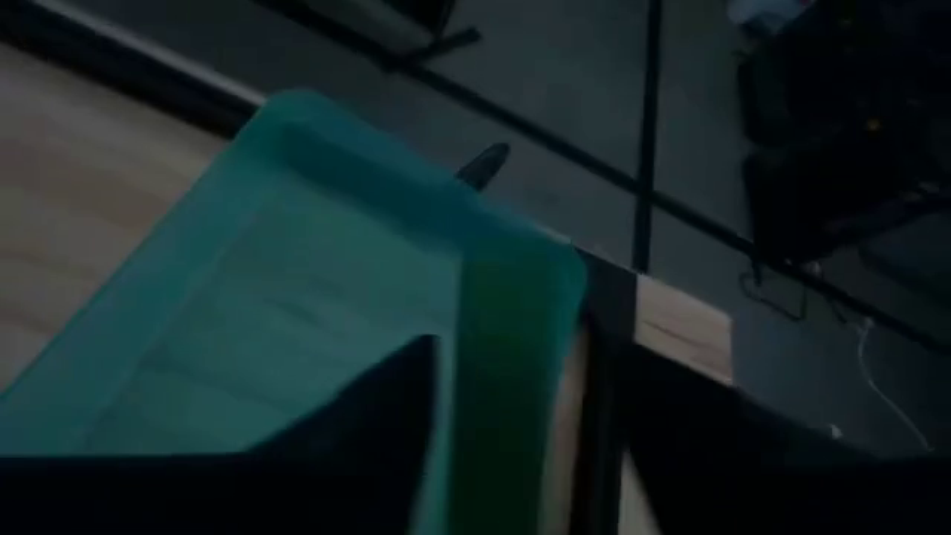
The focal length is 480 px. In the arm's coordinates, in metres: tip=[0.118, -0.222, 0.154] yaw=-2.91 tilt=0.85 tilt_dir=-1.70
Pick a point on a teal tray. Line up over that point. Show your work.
Teal tray: pixel (283, 311)
Going straight down, the gripper lands at: (381, 426)
Offset right in the picture ≈ -0.057 m
Offset up in the picture ≈ 0.056 m
Picture right, in the arm's axes = (cos(yaw), sin(yaw)) = (cos(-2.91), sin(-2.91)) = (-0.973, -0.230)
Picture up, in the arm's axes = (-sin(yaw), cos(yaw)) = (0.230, -0.973)
Move = offset right * picture right + offset up * picture up = -0.057 * (-0.973, -0.230) + 0.056 * (0.230, -0.973) = (0.068, -0.041) m
Target = tip + move = (0.118, -0.222) + (0.068, -0.041) = (0.186, -0.263) m
Length of the move = sqrt(0.068^2 + (-0.041)^2) = 0.079 m
Already lined up (within 0.02 m)? 0.079 >= 0.02, so no
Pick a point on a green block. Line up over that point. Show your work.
Green block: pixel (511, 388)
Going straight down, the gripper lands at: (381, 426)
Offset right in the picture ≈ 0.069 m
Offset up in the picture ≈ 0.022 m
Picture right, in the arm's axes = (cos(yaw), sin(yaw)) = (cos(-2.91), sin(-2.91)) = (-0.973, -0.230)
Picture up, in the arm's axes = (-sin(yaw), cos(yaw)) = (0.230, -0.973)
Move = offset right * picture right + offset up * picture up = 0.069 * (-0.973, -0.230) + 0.022 * (0.230, -0.973) = (-0.062, -0.037) m
Target = tip + move = (0.118, -0.222) + (-0.062, -0.037) = (0.056, -0.259) m
Length of the move = sqrt((-0.062)^2 + (-0.037)^2) = 0.072 m
Already lined up (within 0.02 m)? 0.072 >= 0.02, so no
